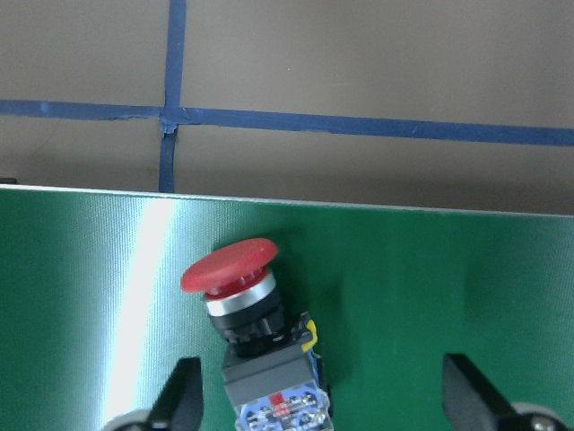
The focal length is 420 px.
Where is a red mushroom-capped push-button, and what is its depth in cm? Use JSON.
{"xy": [234, 268], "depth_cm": 15.9}
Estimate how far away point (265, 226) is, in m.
0.180
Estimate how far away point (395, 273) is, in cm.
17.8
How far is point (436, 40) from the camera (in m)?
0.236
